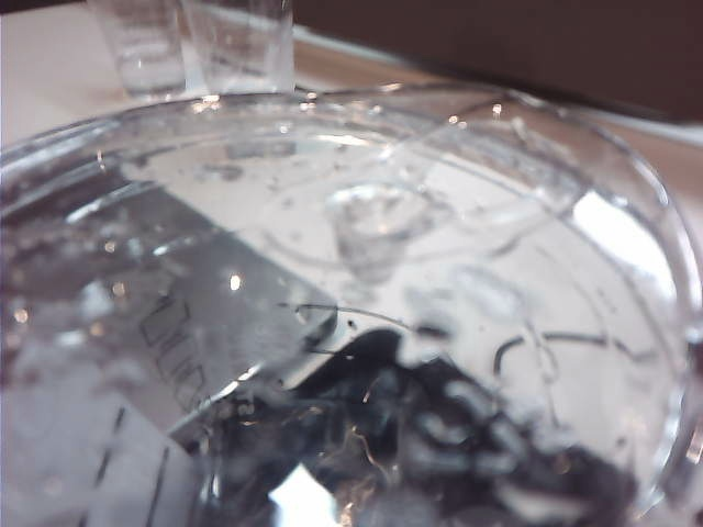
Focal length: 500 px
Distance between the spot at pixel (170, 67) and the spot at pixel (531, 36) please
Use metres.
Approximately 0.367 m.
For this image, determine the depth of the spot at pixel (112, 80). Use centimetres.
About 59.4 cm.
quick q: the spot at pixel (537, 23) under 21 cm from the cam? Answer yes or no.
no
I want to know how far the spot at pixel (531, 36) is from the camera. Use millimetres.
Approximately 476 mm.
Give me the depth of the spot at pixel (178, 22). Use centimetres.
Maybe 53.3 cm.
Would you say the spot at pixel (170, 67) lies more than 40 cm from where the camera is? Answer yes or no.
yes
